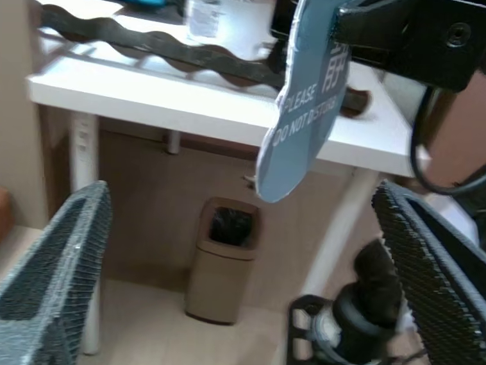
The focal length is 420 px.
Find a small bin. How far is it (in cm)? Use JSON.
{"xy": [224, 260], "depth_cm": 104.7}
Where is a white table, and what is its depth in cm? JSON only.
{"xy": [193, 106], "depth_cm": 60.4}
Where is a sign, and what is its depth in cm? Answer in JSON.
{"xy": [310, 100], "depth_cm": 16.1}
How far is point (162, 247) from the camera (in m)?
1.378
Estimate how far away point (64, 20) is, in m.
0.666
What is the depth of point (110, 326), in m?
1.097
